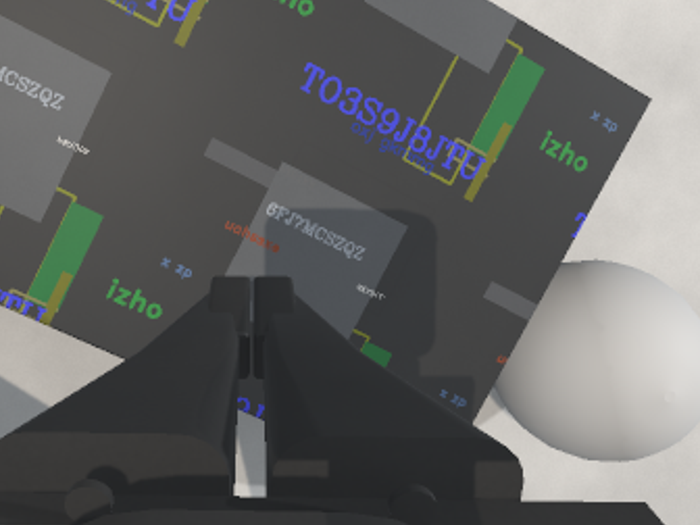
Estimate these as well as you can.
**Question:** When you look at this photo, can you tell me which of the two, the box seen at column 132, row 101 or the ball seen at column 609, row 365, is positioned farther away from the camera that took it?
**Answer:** The ball.

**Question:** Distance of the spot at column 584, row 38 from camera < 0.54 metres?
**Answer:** Yep.

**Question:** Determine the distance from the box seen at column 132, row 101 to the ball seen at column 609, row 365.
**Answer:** 15.6 centimetres.

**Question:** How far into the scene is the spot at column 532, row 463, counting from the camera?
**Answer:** 27.3 centimetres.

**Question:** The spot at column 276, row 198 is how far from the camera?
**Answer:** 17.2 centimetres.

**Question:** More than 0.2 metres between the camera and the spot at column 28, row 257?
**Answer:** Nope.

